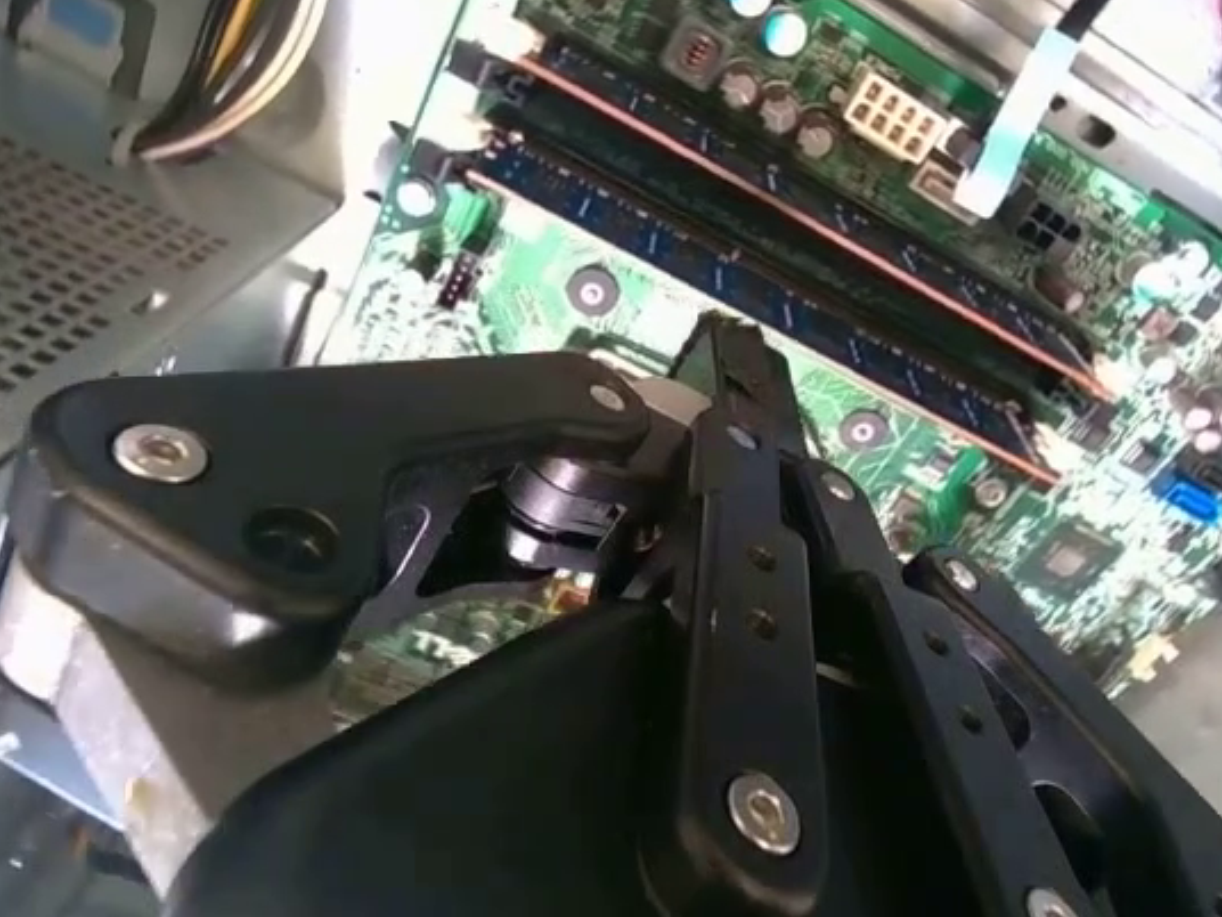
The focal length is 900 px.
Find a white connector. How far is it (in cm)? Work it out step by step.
Location: (892, 117)
Edges: (850, 92), (934, 147)
Size in pixels = sqrt((934 - 850)**2 + (147 - 92)**2) = 100 px
Physical size ~ 2.0 cm
Distance from the camera = focal length * physical size / size in pixels = 900 * 2.0 / 100 = 18.0 cm
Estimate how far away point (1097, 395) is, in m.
0.20
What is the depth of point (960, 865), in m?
0.07
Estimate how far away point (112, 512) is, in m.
0.06
